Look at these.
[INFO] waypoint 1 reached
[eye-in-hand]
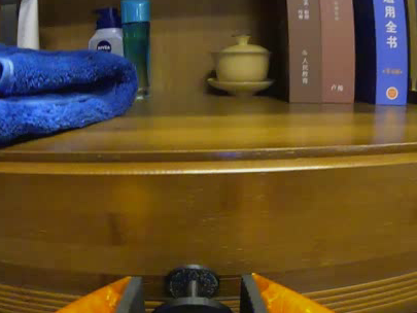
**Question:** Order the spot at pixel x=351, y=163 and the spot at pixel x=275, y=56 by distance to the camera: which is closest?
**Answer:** the spot at pixel x=351, y=163

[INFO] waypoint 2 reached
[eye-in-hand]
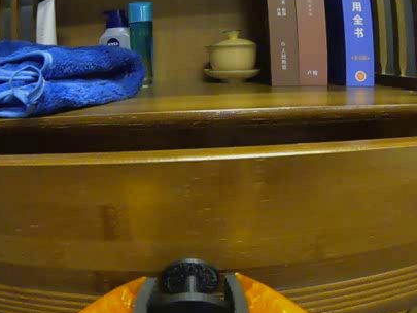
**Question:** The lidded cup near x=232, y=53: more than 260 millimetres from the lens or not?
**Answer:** yes

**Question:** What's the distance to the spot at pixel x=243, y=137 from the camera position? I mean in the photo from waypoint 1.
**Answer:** 182 millimetres

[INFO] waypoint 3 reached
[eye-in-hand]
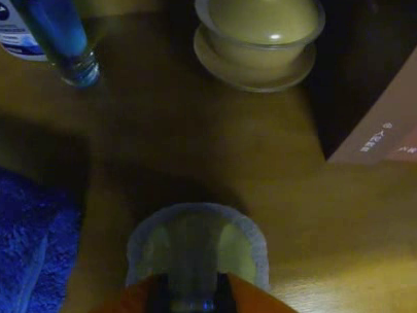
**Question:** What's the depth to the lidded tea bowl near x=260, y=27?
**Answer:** 173 millimetres

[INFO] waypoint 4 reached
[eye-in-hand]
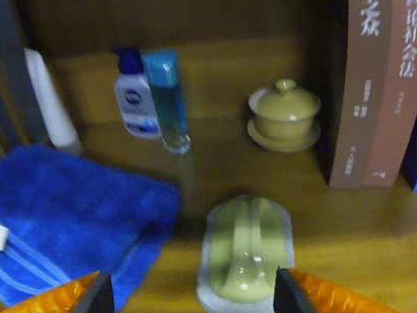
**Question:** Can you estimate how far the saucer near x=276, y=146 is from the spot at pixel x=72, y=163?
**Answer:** 222 millimetres

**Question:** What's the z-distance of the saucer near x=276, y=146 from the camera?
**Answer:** 380 millimetres

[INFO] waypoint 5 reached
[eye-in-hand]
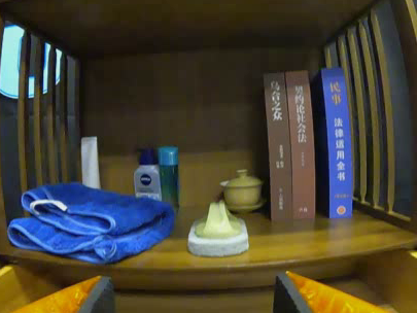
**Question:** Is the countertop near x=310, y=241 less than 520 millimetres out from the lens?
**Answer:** yes

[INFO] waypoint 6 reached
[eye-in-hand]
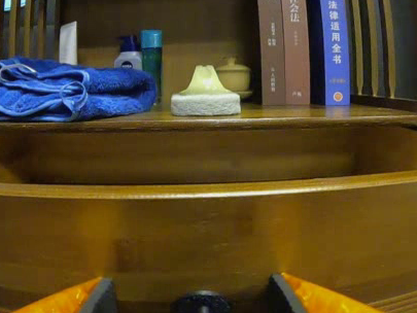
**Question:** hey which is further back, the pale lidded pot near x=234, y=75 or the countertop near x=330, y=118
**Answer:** the pale lidded pot

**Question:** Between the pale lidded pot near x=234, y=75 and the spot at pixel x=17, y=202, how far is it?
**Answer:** 456 millimetres

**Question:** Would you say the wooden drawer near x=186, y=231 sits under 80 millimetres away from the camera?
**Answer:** no

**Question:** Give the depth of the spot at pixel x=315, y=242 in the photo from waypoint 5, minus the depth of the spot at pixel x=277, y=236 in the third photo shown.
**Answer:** 212 millimetres

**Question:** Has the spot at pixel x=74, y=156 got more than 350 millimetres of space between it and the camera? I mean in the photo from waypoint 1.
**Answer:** no

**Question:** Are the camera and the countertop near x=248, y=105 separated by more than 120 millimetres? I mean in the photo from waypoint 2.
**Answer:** yes

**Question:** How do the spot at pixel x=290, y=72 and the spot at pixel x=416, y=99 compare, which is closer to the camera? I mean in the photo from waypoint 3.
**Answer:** the spot at pixel x=416, y=99

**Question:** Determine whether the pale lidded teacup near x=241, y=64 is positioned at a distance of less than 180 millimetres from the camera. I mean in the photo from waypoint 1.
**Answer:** no

